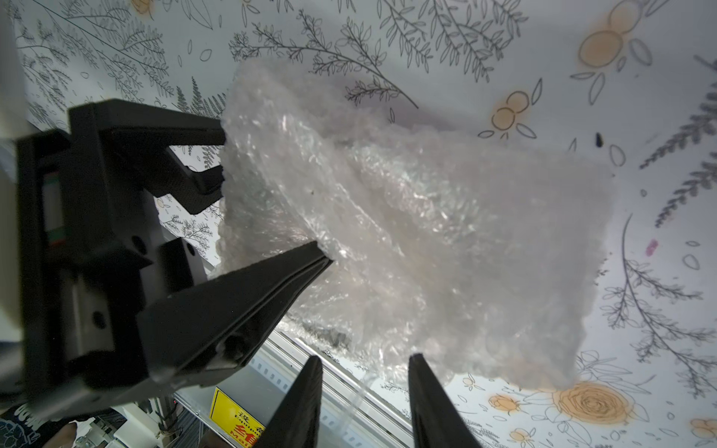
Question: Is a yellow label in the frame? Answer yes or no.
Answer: yes

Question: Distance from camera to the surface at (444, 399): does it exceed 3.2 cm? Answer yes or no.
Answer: yes

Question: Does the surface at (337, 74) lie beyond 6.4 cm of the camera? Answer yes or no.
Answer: yes

